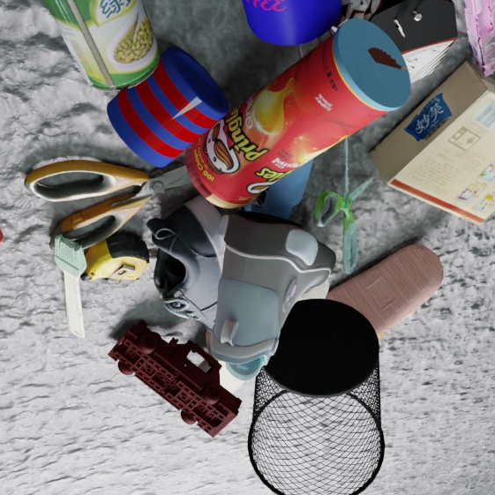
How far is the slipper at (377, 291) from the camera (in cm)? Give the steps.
Opposite edges: (326, 297), (442, 266)
Real span parallel to the image plane ~ 16.5 cm
Span in pixels = sqrt((442 - 326)**2 + (297 - 266)**2) = 120 px
Focal length ~ 810 px
Distance = focal length * real span / span in pixels = 810 * 16.5 / 120 = 111.4 cm
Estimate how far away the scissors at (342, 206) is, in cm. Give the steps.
Opposite edges: (345, 139), (350, 273)
Real span parallel to the image plane ~ 14.7 cm
Span in pixels = sqrt((350 - 345)**2 + (273 - 139)**2) = 134 px
Distance = focal length * real span / span in pixels = 810 * 14.7 / 134 = 88.9 cm
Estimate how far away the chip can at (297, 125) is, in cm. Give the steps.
Opposite edges: (201, 196), (395, 44)
Real span parallel to the image plane ~ 21.8 cm
Span in pixels = sqrt((395 - 201)**2 + (196 - 44)**2) = 246 px
Distance = focal length * real span / span in pixels = 810 * 21.8 / 246 = 71.8 cm
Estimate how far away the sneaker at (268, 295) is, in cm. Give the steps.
Opposite edges: (273, 217), (243, 381)
Real span parallel to the image plane ~ 17.5 cm
Span in pixels = sqrt((273 - 243)**2 + (381 - 217)**2) = 167 px
Distance = focal length * real span / span in pixels = 810 * 17.5 / 167 = 84.9 cm
